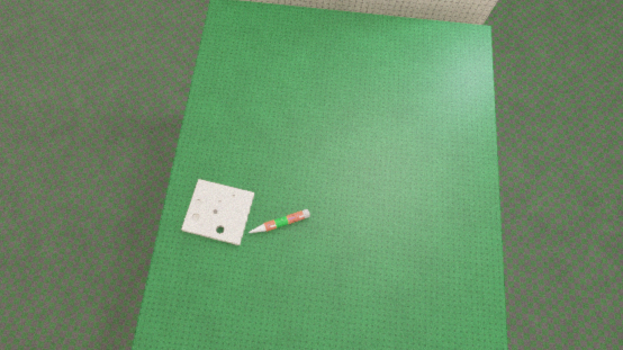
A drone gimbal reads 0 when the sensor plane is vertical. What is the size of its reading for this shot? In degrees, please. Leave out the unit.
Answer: 69
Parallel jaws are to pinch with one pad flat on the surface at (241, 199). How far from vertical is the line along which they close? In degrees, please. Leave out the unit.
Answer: 1
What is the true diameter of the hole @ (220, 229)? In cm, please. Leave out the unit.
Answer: 1.5
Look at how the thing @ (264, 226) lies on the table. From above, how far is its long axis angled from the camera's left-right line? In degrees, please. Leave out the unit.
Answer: 20
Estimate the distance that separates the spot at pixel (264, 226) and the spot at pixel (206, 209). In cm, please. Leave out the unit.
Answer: 10.2
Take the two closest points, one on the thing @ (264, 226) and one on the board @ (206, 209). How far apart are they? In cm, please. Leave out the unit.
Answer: 0.9
